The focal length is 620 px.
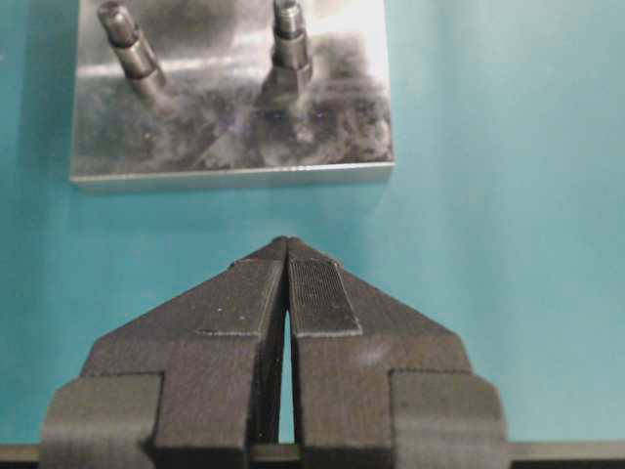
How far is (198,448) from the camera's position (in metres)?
0.070

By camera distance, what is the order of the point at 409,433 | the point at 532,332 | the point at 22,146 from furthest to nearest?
the point at 22,146
the point at 532,332
the point at 409,433

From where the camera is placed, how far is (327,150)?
0.268 meters

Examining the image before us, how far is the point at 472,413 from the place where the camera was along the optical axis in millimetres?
73

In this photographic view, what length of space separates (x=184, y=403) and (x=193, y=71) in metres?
0.227

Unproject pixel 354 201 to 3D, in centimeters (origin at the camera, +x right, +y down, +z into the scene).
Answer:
(2.5, -1.3, 28.4)

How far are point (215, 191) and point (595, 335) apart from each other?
7.04 inches

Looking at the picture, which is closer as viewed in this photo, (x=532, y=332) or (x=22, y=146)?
(x=532, y=332)

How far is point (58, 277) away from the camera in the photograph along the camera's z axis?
0.281 m

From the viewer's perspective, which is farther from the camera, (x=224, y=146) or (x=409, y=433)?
(x=224, y=146)

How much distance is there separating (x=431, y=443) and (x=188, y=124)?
224mm

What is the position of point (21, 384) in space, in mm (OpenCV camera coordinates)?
(-122, 67, 271)

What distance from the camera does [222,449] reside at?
0.071m

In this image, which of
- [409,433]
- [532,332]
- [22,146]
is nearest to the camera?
[409,433]

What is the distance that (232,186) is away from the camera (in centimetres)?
28.3

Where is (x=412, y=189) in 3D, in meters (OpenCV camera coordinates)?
(0.051, -0.019, 0.284)

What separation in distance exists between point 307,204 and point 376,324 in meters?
0.197

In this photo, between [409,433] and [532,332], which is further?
[532,332]

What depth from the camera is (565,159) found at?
28.4cm

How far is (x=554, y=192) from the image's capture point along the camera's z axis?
0.922 feet

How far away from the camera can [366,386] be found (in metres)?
0.077
